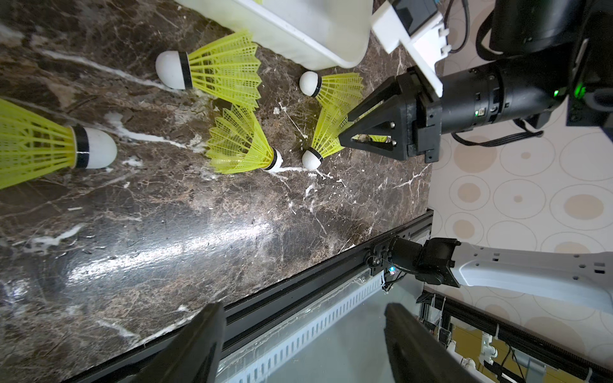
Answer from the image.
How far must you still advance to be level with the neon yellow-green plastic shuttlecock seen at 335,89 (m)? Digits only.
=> 0.241
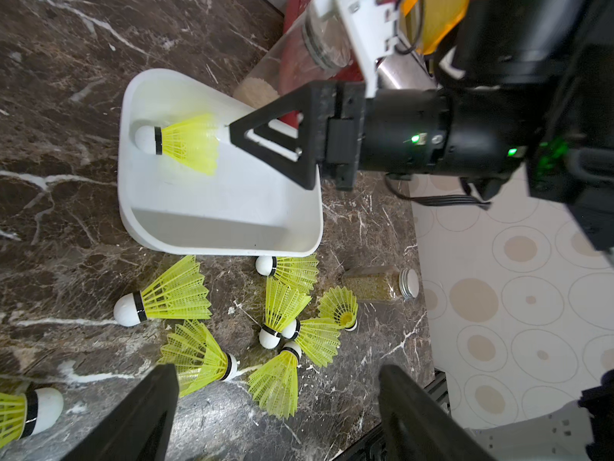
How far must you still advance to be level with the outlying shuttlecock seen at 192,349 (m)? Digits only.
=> 0.129
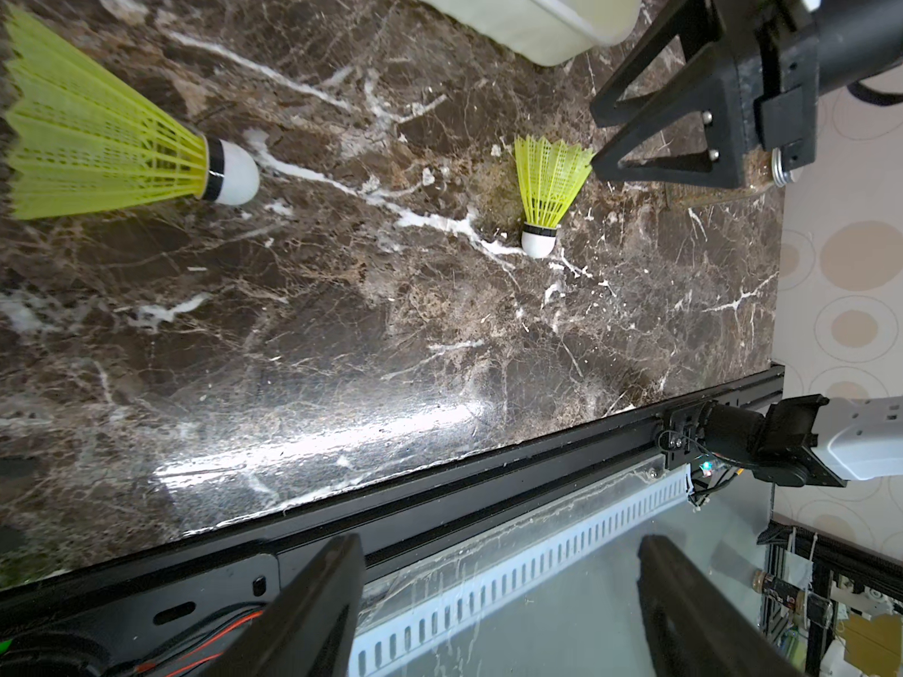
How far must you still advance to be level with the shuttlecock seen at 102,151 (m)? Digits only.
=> 0.084
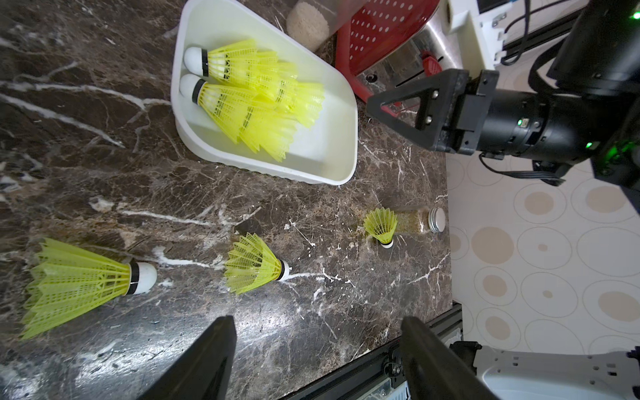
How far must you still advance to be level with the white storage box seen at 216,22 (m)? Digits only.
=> 0.239
